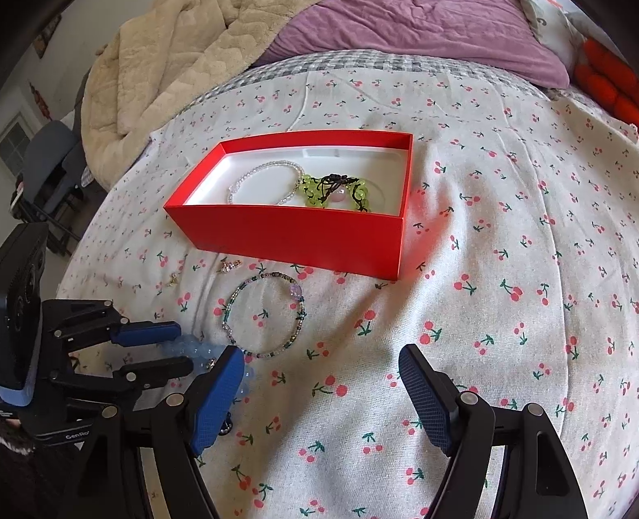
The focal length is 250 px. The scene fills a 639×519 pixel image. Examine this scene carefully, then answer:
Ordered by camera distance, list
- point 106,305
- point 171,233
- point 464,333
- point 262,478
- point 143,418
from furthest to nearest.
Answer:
point 171,233, point 106,305, point 464,333, point 262,478, point 143,418

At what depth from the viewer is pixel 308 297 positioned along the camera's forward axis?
6.52 inches

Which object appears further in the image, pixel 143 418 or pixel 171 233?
pixel 171 233

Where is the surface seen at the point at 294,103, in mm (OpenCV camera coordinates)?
(-38, -239, 328)

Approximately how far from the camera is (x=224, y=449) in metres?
0.120

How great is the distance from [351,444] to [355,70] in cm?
43.5

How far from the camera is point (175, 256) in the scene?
222 millimetres

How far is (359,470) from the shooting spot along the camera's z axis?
9.4cm

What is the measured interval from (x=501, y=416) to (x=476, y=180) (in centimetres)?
19.6

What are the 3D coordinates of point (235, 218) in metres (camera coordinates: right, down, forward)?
(-0.055, -0.027, 0.157)

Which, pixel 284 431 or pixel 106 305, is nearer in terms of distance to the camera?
pixel 284 431

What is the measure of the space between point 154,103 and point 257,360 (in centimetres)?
70.5

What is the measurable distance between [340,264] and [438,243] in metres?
0.070

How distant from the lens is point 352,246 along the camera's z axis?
144 mm

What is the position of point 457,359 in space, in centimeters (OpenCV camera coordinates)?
(8.1, 5.6, 12.2)

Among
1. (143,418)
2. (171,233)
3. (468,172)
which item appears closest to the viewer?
(143,418)

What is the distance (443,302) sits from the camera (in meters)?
0.141

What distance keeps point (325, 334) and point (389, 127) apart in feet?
0.754

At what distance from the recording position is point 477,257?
153 millimetres

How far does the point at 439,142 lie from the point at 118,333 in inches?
12.68

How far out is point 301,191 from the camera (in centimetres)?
17.4

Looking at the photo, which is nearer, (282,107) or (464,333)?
(464,333)

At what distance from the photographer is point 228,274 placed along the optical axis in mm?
193
